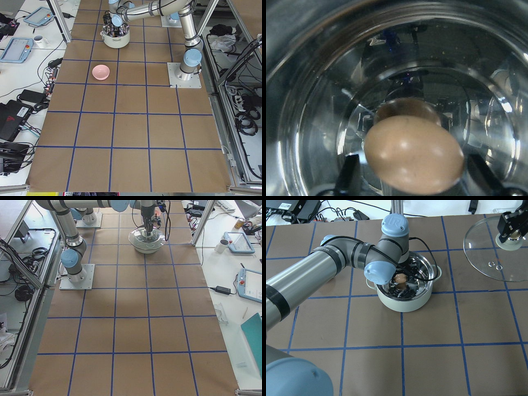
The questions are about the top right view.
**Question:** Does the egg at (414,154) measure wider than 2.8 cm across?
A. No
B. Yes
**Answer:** B

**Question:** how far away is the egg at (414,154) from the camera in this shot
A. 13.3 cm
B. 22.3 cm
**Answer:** A

